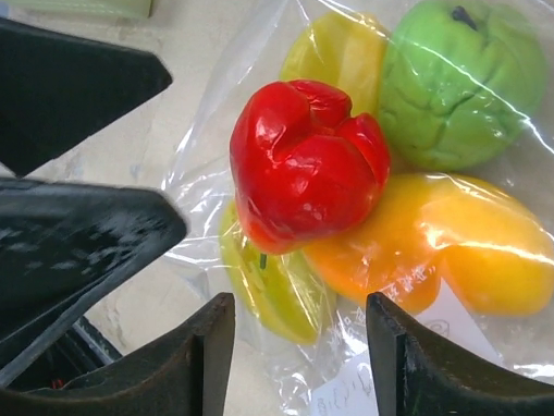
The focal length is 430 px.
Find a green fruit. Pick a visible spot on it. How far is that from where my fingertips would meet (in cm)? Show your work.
Where the fingertips would meet: pixel (300, 300), depth ≈ 15.0 cm
Green fruit: pixel (464, 75), depth ≈ 14.9 cm
Forward = object depth - fingertip depth = 14.9 - 15.0 = -0.1 cm
Right of the fingertips ≈ 5.8 cm
Down from the fingertips ≈ -7.9 cm
Total distance = sqrt(forward^2 + right^2 + down^2) = sqrt((-0.1)^2 + 5.8^2 + (-7.9)^2) = 9.8 cm
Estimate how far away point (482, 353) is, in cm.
16.5
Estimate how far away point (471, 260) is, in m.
0.16
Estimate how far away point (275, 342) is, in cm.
30.0
